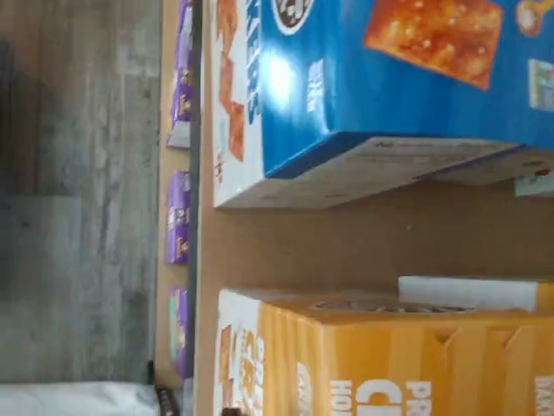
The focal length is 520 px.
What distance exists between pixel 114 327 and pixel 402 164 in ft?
2.981

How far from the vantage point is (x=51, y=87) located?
38.96 inches

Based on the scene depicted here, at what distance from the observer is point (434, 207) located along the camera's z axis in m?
0.374

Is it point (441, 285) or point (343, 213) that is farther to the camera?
point (343, 213)

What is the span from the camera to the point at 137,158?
1021mm

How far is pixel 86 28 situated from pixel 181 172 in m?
0.446

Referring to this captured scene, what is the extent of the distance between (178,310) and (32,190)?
384mm

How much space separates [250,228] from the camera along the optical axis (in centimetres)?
33.5

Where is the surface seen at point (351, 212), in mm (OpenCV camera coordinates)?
(46, -3, 356)

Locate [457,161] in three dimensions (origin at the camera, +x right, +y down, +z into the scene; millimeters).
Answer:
(57, -18, 172)

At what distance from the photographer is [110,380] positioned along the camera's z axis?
0.971 metres

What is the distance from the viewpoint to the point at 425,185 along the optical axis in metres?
0.374

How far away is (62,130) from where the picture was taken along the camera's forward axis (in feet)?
3.240

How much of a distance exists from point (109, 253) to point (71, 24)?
44.5cm

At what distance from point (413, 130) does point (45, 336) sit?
96.9 cm

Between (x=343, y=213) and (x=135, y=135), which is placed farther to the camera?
(x=135, y=135)

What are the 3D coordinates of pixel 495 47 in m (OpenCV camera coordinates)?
(0.055, -0.044, 0.136)

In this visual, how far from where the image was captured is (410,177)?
0.209 m

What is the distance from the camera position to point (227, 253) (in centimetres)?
33.0

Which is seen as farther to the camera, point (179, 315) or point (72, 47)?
point (72, 47)

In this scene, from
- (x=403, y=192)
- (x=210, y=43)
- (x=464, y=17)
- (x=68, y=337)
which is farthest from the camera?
(x=68, y=337)

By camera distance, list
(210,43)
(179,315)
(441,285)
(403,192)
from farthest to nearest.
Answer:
(179,315) → (403,192) → (210,43) → (441,285)

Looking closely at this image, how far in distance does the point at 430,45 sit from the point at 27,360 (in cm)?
99.2
